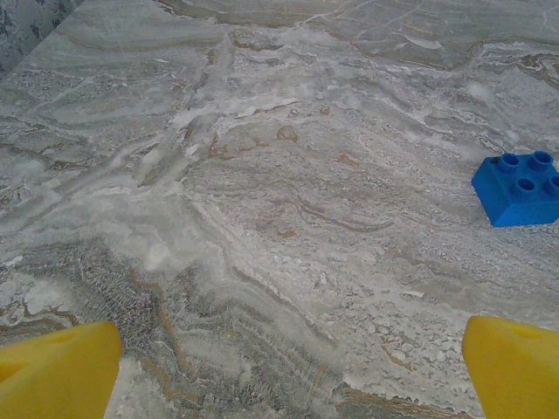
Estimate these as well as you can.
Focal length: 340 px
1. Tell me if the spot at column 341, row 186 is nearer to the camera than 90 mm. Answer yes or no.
no
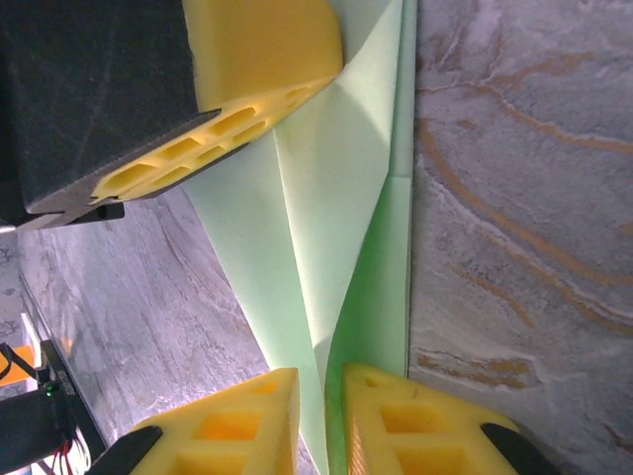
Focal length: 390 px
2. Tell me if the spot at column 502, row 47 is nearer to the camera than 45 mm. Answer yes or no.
no
